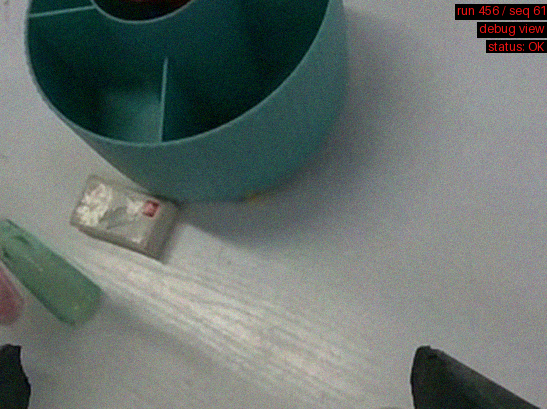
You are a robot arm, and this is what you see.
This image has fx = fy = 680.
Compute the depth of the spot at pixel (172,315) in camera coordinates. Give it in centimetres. Depth: 35.7 cm.
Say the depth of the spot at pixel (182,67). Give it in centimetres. The depth is 30.6 cm.
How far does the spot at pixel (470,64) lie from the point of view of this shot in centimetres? About 37.3 cm.
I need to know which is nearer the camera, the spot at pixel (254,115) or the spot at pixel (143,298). The spot at pixel (254,115) is in front.
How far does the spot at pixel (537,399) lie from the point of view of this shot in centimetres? It's about 30.5 cm away.
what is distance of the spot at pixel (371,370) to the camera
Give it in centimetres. Approximately 32.5 cm.
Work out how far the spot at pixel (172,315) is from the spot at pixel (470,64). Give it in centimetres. It's about 20.9 cm.
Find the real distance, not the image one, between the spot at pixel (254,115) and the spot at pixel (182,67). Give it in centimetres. Just about 4.7 cm.
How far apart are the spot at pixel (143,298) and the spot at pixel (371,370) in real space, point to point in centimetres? Just about 12.9 cm.
